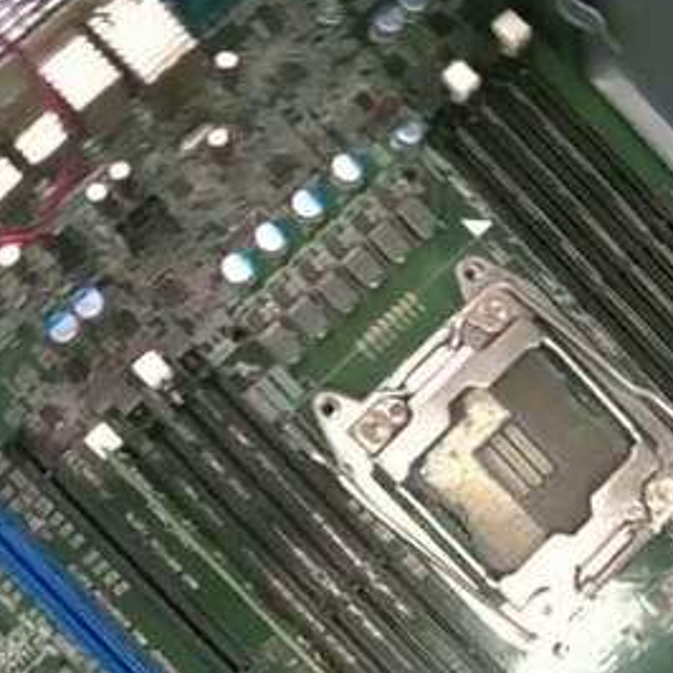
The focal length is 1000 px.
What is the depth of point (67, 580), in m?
0.270
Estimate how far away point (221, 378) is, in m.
0.274
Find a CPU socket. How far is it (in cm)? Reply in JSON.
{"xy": [504, 449], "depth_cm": 28.5}
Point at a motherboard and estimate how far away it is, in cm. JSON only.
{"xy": [380, 428], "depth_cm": 27.8}
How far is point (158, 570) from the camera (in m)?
0.271
